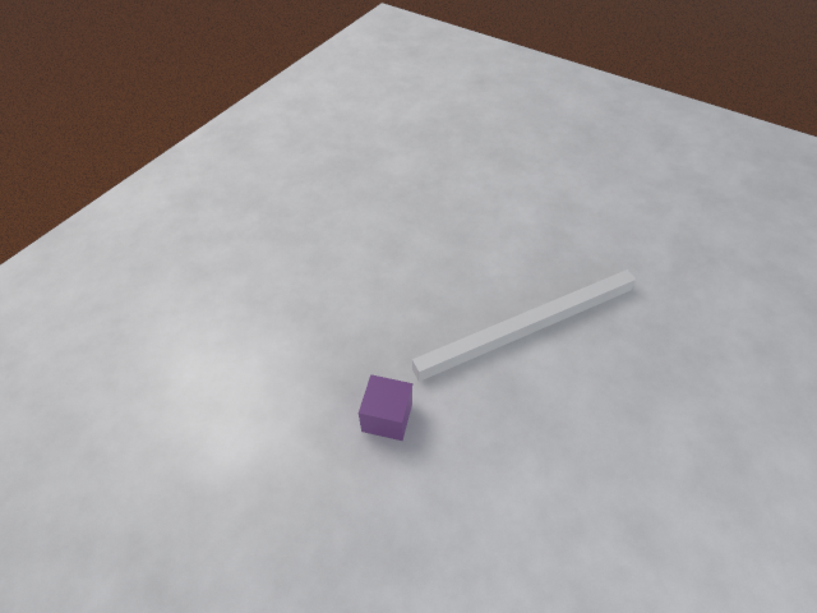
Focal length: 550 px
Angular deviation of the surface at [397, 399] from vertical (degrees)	90
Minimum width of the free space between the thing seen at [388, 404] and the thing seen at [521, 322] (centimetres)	2.6
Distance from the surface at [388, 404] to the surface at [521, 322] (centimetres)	17.8
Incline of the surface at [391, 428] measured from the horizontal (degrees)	90
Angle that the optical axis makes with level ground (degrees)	53
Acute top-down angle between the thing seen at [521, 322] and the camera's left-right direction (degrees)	26
